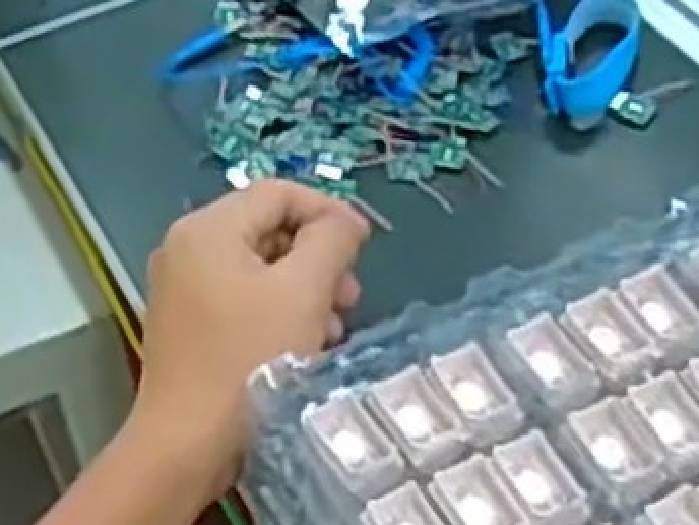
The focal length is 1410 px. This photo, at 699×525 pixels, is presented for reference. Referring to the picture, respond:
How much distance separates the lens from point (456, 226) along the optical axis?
0.62 metres

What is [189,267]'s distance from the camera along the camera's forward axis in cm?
52.4

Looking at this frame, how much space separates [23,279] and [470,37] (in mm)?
264

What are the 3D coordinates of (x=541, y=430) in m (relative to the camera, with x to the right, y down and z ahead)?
(0.066, 0.058, 0.487)

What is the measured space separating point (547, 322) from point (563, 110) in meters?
0.18

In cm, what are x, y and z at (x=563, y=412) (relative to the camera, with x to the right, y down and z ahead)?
(7.4, 5.2, 49.1)

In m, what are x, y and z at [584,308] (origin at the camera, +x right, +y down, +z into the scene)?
(0.088, 0.017, 0.529)

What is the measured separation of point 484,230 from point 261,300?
0.14 meters

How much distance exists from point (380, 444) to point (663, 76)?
0.977ft

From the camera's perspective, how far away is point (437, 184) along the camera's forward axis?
0.64 meters

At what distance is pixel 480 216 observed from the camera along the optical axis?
0.63 metres

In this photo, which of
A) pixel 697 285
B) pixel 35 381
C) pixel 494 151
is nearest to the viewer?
pixel 697 285

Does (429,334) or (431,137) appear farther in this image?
(431,137)

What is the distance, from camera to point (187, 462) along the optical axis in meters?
0.48

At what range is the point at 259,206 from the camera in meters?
0.55

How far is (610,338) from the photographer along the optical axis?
52.0cm

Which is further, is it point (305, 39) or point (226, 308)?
point (305, 39)

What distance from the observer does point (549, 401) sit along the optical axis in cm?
49.3

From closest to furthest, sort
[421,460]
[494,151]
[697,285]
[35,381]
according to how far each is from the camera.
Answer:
[421,460] → [697,285] → [494,151] → [35,381]

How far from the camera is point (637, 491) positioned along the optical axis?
47.2 cm

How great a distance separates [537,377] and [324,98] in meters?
0.23

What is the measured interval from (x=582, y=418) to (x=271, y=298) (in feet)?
0.39
